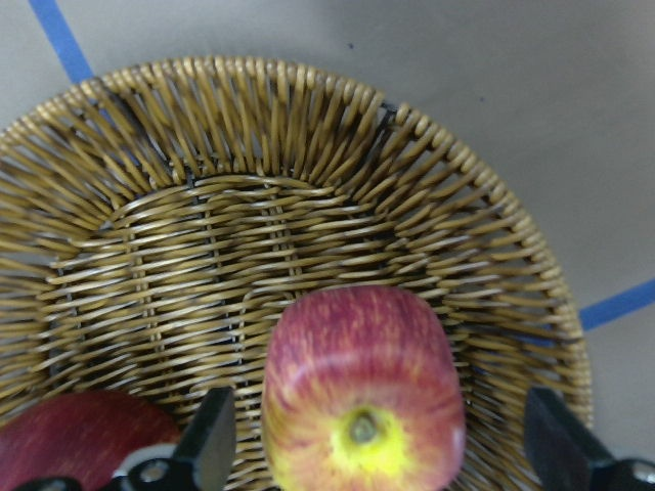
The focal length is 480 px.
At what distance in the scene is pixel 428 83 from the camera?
189mm

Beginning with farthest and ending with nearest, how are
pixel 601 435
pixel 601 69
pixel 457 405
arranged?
pixel 601 435, pixel 601 69, pixel 457 405

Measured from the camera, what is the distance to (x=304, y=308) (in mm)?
157

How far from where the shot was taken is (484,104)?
0.621ft

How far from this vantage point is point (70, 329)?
0.205m

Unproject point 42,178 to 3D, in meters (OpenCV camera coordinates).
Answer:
(-0.108, -0.024, 0.174)

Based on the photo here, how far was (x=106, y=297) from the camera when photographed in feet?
0.668

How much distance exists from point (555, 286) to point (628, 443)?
0.111 m

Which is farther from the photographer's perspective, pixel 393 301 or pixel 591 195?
pixel 591 195

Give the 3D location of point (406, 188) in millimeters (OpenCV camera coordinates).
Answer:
(26, -21, 179)

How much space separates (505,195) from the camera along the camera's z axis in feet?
0.508

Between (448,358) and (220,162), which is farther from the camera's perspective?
(220,162)

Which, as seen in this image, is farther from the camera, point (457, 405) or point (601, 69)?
point (601, 69)

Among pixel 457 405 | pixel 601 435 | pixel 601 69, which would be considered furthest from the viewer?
pixel 601 435

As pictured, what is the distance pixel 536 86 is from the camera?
18.7 cm

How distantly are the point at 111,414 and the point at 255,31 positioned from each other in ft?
0.511

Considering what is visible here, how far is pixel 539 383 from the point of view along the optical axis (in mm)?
178

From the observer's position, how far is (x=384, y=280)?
0.199 metres

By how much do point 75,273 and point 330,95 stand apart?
0.132 metres

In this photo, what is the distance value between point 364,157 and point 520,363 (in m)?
0.099

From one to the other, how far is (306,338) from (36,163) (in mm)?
114

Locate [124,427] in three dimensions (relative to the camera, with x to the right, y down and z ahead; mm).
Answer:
(-77, 66, 172)
